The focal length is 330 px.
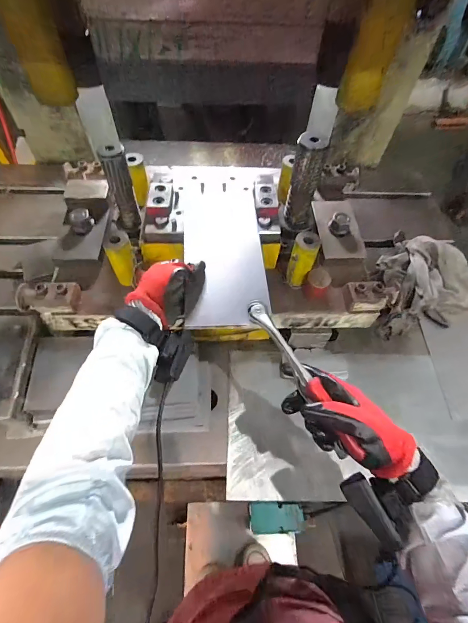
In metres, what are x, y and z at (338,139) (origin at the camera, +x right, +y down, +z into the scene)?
(0.296, -0.486, 0.920)

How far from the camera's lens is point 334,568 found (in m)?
1.120

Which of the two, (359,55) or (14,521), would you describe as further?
(359,55)

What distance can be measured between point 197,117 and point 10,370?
190.1 centimetres

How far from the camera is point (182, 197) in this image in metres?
0.568

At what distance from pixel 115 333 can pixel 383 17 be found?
0.381 metres

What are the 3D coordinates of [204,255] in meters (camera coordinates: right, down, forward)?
(-0.045, -0.086, 0.498)

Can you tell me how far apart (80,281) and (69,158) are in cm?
55.6

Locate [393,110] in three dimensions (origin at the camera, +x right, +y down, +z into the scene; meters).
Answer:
(0.411, -0.519, 0.838)

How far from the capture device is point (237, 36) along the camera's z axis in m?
0.309

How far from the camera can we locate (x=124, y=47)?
31.3 cm

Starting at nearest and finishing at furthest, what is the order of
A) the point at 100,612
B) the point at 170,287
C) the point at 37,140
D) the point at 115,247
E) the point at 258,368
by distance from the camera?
the point at 100,612, the point at 170,287, the point at 115,247, the point at 258,368, the point at 37,140

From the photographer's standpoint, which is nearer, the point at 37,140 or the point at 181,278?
the point at 181,278

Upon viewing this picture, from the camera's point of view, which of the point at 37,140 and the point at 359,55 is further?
the point at 37,140

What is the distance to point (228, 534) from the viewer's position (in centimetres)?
121.8

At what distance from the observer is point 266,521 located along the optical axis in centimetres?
109.0

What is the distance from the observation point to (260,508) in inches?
43.16

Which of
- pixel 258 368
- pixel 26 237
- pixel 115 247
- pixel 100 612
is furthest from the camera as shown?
pixel 26 237

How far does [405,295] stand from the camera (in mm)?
729

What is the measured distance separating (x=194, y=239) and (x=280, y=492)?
16.87 inches

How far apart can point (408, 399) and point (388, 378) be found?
2.03 inches

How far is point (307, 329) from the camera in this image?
61.3 centimetres

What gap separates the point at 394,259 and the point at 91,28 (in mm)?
709
